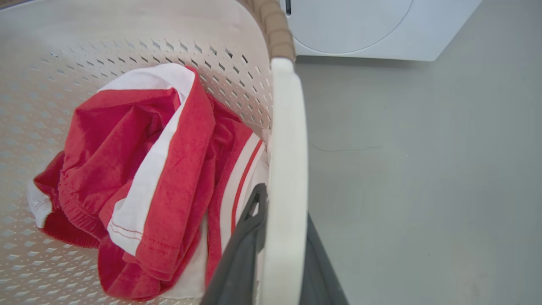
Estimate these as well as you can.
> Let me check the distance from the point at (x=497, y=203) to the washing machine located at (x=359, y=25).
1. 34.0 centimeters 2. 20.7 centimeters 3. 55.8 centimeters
2
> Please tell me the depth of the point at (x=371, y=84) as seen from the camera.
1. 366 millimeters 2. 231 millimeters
2
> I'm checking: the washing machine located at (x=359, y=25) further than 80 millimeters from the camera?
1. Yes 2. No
1
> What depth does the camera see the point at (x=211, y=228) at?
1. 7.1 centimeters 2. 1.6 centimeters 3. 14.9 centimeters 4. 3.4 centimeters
3
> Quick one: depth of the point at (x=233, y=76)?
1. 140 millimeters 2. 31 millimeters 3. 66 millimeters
1
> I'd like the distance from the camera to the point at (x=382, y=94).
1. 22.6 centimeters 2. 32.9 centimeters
1
